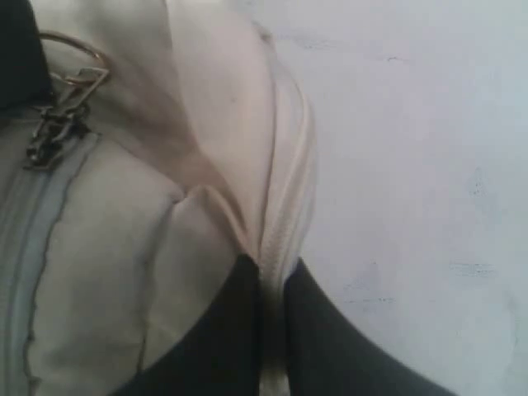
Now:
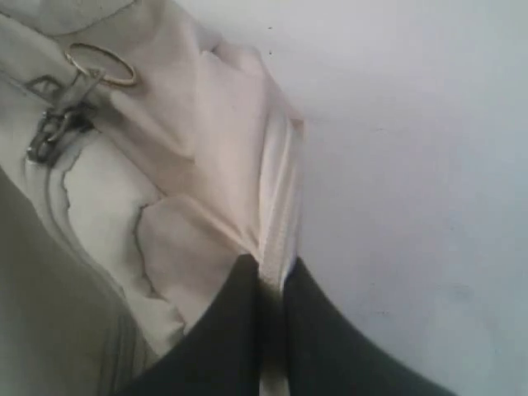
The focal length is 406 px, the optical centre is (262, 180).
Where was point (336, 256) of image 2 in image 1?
[337, 227]
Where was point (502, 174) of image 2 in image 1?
out of view
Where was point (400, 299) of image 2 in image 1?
[415, 279]
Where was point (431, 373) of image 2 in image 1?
[447, 368]
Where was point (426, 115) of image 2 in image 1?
[463, 37]
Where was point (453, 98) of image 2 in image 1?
[498, 16]
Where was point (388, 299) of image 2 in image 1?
[401, 280]
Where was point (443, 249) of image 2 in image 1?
[472, 216]
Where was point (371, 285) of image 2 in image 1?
[380, 263]
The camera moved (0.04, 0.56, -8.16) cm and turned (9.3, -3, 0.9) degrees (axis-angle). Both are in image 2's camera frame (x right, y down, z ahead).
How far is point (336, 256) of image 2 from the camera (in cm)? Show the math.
Match in image 1: (337, 227)
Lens distortion: small
With the camera's turn undone = (337, 227) rotated by (-9.3, 3, -0.9) degrees = (363, 295)
Shift in y = 295 - 256 = 39 px
Pixels from centre = 295 - 180 = 115 px
Depth = (focal length * move down - pixels from centre * move ahead) / shift = (406 * 0.56 - 115 * (-8.16)) / 39 = (227.36 - (-938.4)) / 39 = 1165.76 / 39 = 29.9 cm
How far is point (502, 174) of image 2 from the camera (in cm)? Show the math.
Match in image 1: out of view, so can't triangulate
Depth by eye ~ 33.6 cm
